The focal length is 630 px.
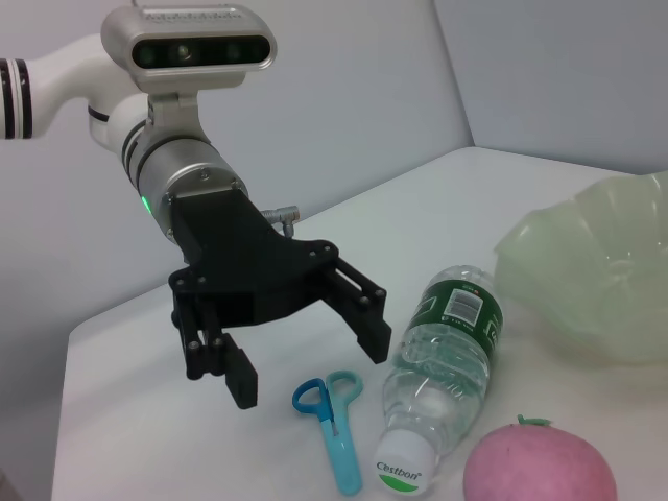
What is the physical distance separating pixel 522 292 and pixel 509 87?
42.3 cm

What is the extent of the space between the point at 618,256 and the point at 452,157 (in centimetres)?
42.8

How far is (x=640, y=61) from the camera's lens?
57.9 centimetres

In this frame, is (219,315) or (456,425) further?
(456,425)

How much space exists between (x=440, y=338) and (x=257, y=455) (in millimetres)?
153

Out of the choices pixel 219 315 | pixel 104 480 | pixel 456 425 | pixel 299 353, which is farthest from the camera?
pixel 299 353

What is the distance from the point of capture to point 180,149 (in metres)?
0.386

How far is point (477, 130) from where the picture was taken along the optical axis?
2.880 ft

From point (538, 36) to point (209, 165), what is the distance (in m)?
0.461

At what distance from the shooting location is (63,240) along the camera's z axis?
762 millimetres

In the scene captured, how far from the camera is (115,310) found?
0.786 m

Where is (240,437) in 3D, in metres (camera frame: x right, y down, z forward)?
(-0.072, 0.134, 0.457)

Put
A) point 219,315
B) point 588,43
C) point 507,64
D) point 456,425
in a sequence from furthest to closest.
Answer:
point 507,64 > point 588,43 > point 456,425 > point 219,315

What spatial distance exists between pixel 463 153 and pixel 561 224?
411mm

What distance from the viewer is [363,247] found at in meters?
0.698

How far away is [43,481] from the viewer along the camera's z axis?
834mm

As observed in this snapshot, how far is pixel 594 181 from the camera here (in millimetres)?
650

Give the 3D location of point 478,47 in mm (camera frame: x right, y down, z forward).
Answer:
(171, -255, 791)

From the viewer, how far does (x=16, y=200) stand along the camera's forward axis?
0.731m

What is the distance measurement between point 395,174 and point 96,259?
0.411 metres

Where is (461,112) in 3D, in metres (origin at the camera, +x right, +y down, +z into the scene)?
(0.171, -0.198, 0.896)

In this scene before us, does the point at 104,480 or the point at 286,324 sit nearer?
the point at 104,480

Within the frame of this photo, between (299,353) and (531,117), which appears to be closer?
(299,353)
